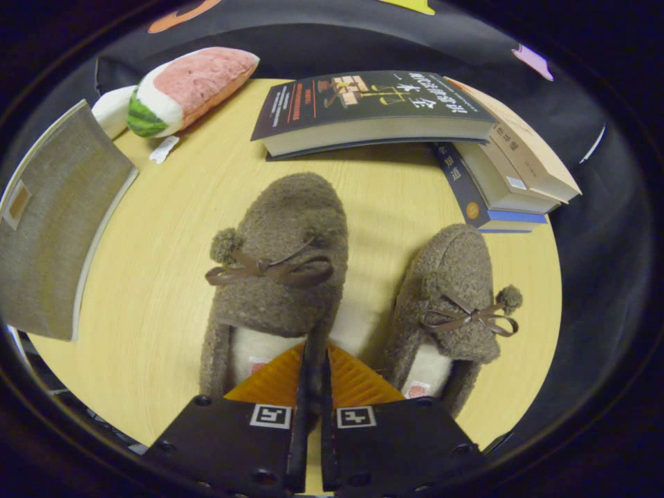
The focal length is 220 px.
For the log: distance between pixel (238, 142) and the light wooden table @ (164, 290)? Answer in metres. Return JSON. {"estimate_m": 0.225}
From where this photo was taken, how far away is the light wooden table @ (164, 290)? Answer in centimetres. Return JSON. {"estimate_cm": 16.1}
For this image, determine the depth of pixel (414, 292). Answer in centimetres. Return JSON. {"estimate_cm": 14.2}
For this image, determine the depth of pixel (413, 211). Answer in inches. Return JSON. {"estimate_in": 9.0}
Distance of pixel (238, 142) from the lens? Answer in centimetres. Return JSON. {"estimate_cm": 24.3}
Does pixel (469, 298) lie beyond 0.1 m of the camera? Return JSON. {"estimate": true}
